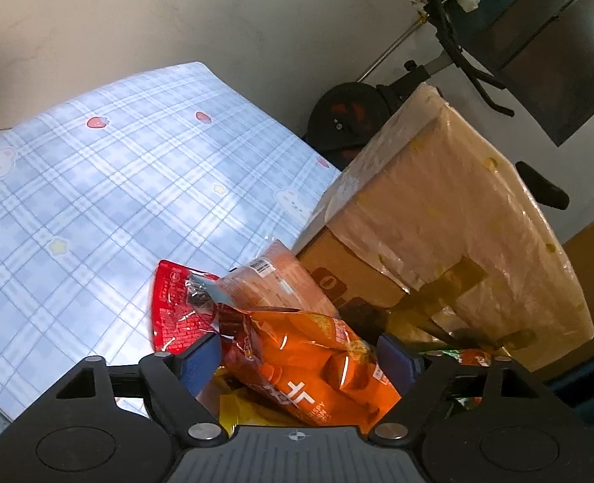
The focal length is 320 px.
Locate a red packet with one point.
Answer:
[175, 315]

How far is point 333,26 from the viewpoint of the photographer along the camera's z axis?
3.669ft

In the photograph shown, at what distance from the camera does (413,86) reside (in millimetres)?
1094

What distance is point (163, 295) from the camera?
24.4 cm

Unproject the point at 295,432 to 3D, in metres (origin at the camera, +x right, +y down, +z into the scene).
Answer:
(0.000, 0.040, 0.057)

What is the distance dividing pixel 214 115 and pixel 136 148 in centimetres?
17.2

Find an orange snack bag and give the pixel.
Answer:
[309,366]

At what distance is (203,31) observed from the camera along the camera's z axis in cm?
88.0

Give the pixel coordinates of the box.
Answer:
(444, 226)

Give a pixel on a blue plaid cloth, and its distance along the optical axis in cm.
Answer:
(93,197), 26.5 cm

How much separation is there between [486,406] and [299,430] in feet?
0.151

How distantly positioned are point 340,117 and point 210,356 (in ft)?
4.414

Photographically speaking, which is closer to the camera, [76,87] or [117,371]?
[117,371]

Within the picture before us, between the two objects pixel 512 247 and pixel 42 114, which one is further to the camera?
pixel 42 114

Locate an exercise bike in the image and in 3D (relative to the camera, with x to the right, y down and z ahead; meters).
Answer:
(389, 95), at (0.374, -0.594, 1.146)

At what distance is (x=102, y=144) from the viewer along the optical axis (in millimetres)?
308

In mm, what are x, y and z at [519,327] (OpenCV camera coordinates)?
(175, 65, 197)

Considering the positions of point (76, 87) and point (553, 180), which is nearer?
point (76, 87)

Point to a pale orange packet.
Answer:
[277,279]

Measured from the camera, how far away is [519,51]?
105.1 cm

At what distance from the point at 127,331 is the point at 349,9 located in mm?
1404

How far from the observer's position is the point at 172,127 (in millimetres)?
395

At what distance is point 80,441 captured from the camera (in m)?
0.044
